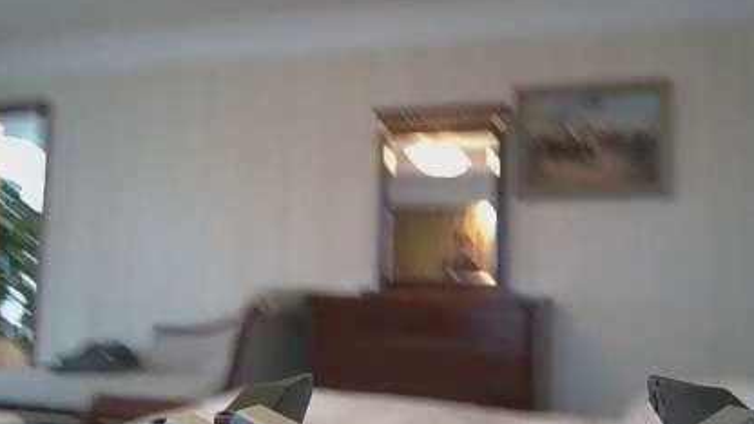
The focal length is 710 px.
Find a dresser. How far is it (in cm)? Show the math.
Position in the image: (463, 346)
Opposite edges: (309, 328), (544, 353)
Size in the image = √((544 - 309)² + (353 - 328)²) = 236 px
True size ≈ 110.9 cm
Distance = focal length × true size / size in the image = 710 × 110.9 / 236 = 333.6 cm
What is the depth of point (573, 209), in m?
3.497
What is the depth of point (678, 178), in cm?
337.3
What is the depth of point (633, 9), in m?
3.500
